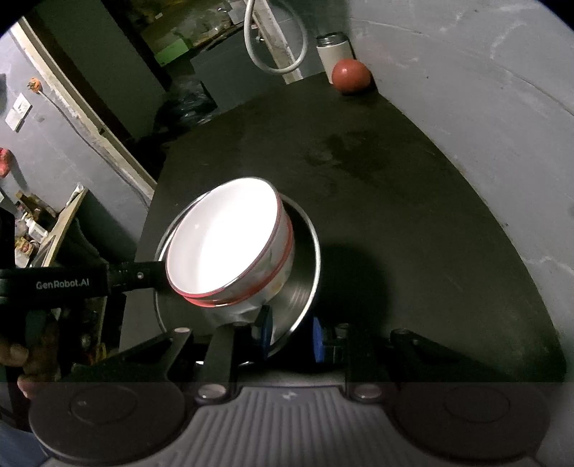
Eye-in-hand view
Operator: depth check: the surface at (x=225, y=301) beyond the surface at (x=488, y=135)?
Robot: no
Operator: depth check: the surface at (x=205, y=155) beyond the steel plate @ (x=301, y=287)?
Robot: yes
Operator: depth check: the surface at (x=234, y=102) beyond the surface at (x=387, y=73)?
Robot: yes
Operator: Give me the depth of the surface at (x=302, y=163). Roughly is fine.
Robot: approx. 35 cm
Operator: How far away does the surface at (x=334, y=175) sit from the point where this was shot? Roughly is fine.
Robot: approx. 32 cm
